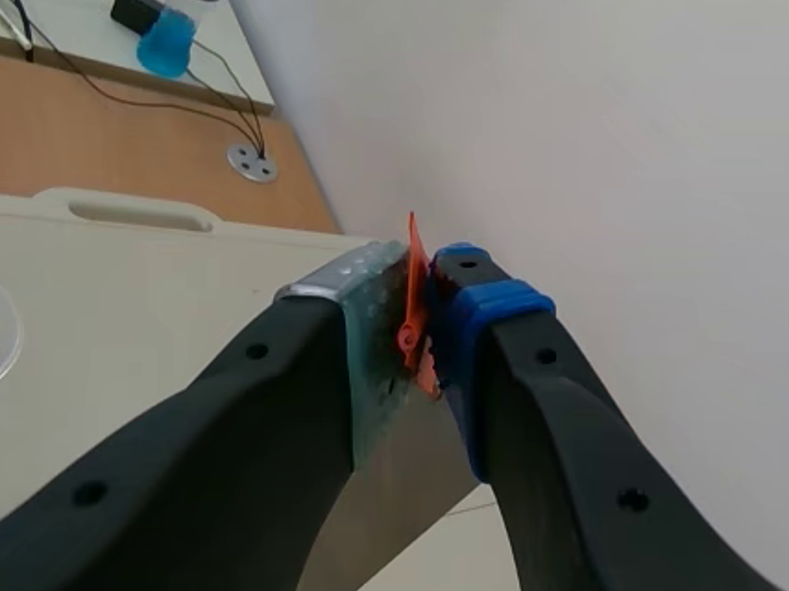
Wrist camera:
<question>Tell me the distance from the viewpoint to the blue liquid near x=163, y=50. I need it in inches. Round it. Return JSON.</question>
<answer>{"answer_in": 39}</answer>
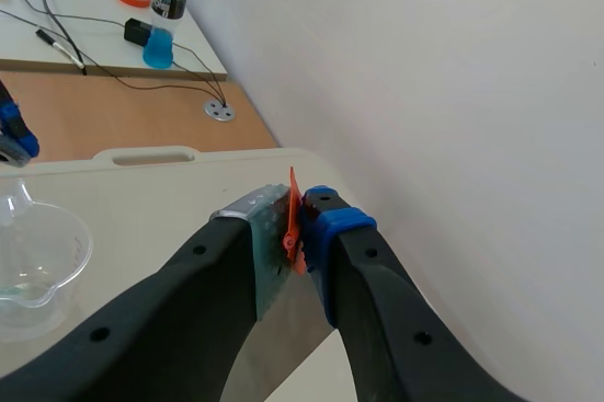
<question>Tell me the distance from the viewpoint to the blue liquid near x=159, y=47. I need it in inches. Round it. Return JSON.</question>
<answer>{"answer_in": 39}</answer>
